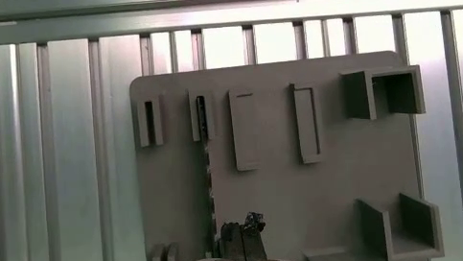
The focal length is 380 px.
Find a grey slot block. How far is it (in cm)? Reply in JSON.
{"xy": [411, 236], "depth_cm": 26.5}
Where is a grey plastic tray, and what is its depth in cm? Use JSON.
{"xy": [307, 139], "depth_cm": 27.4}
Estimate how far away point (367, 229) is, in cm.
27.1
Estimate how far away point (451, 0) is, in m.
0.299
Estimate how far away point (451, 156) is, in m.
0.291
